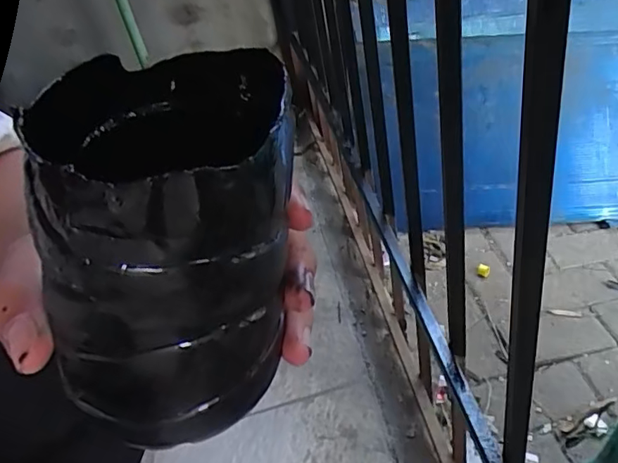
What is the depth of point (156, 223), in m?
0.157
